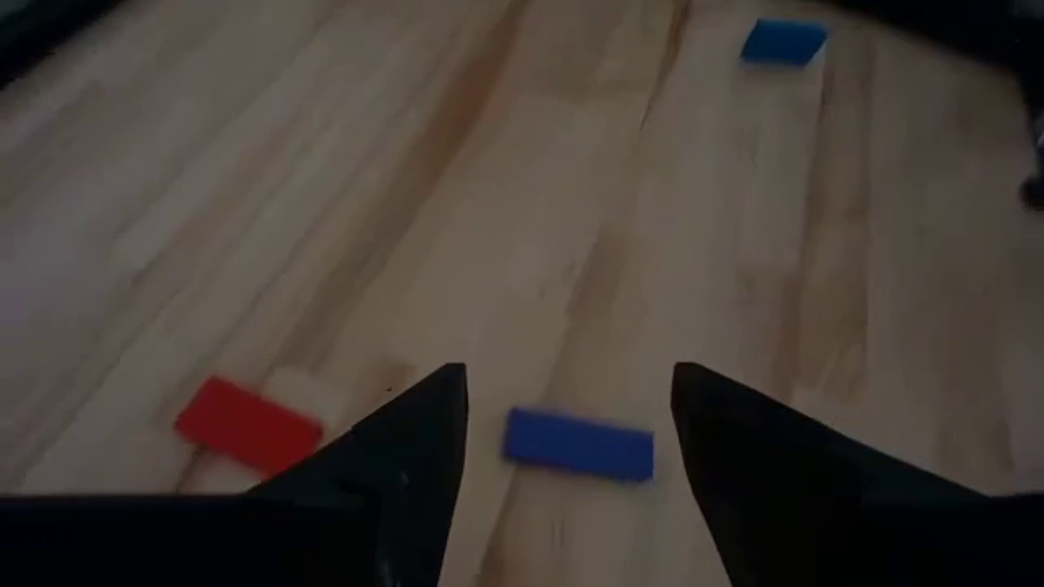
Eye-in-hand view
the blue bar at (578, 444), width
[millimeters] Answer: The true width of the blue bar at (578, 444) is 27 millimeters.
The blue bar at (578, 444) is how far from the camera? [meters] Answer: The blue bar at (578, 444) lies at roughly 0.262 meters from the camera.
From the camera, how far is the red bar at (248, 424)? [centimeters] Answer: Seen from the camera, the red bar at (248, 424) lies at a depth of 24.2 centimeters.
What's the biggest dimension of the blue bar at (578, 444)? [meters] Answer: Along its longest axis, the blue bar at (578, 444) measures 0.076 meters.
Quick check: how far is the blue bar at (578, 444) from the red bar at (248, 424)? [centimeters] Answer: Straight-line distance, the blue bar at (578, 444) to the red bar at (248, 424): 15.6 centimeters.
